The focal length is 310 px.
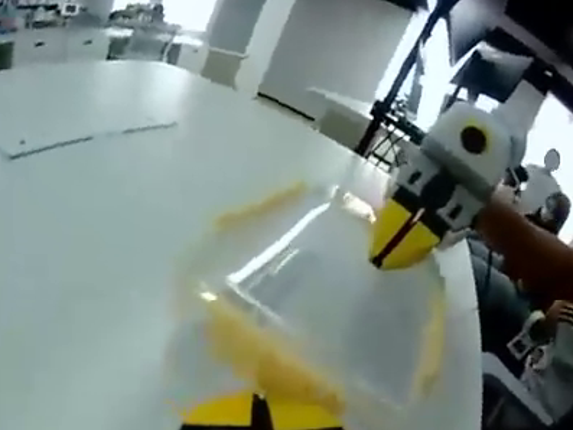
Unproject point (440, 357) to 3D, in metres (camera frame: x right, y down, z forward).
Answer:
(0.169, 0.144, 0.268)

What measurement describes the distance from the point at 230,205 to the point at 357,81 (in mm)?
4796

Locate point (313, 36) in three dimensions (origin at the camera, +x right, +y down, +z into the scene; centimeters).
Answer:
(50.9, -299.2, 444.5)

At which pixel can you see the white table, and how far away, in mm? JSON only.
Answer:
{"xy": [10, 283], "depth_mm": 142}

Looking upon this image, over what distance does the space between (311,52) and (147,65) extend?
437.2 cm

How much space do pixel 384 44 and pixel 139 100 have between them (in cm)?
473.8

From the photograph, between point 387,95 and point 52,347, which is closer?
point 52,347

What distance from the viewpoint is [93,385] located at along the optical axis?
0.12m

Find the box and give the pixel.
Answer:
(321, 319)

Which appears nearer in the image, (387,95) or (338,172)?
(338,172)

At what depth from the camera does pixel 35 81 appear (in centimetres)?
47.1

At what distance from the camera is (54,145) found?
0.30 meters

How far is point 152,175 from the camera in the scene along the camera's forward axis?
0.33m

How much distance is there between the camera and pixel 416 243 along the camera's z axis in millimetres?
190

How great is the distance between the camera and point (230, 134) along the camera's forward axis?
21.03 inches

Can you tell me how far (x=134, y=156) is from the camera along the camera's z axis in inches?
13.59

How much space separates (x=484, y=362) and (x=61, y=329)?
618 mm

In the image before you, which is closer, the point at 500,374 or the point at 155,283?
the point at 155,283

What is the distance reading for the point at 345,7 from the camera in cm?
409.3
